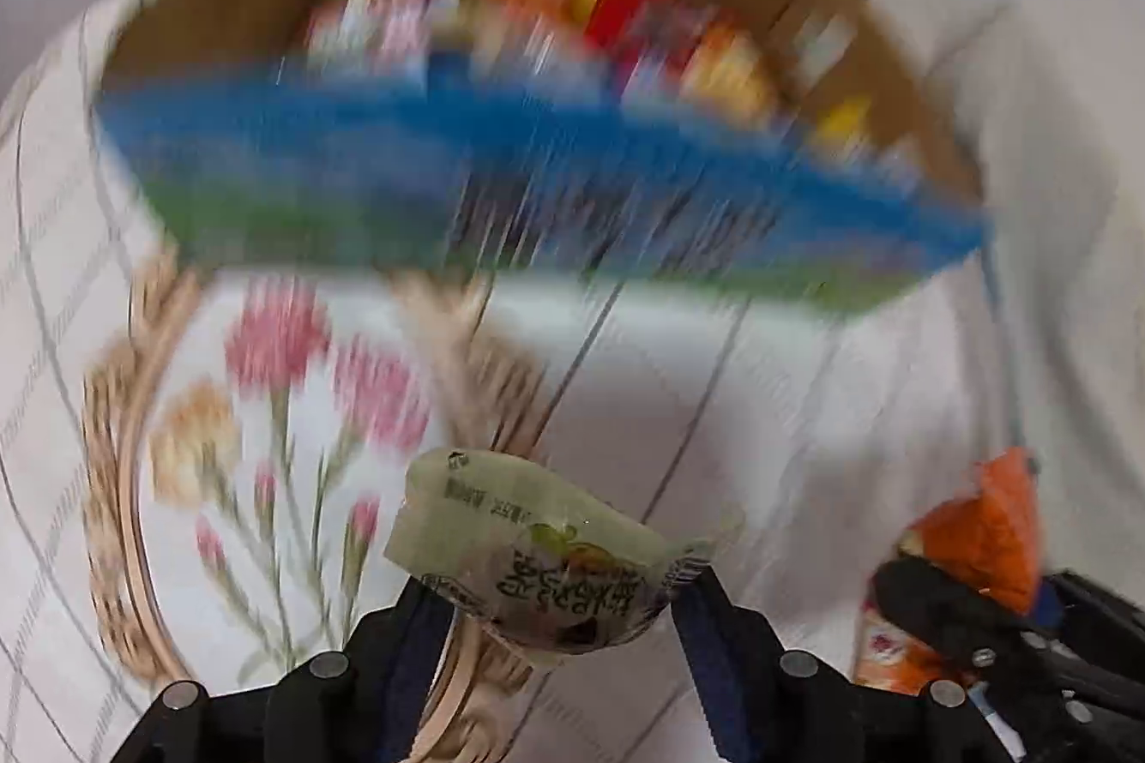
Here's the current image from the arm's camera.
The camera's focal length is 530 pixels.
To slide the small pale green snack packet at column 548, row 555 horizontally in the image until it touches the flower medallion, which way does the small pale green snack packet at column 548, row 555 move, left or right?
Left
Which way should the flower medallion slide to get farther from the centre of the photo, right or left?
Left
